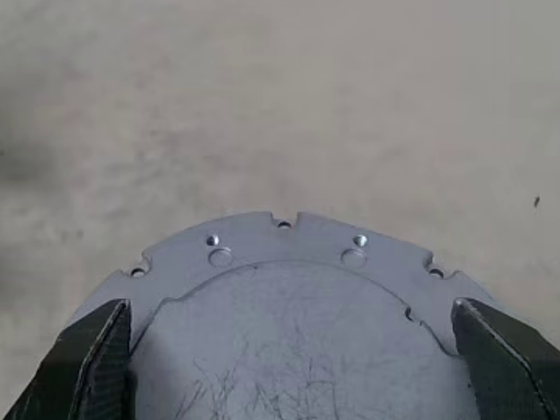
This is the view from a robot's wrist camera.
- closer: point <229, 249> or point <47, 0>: point <229, 249>
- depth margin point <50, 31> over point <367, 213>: 79 mm
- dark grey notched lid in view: yes
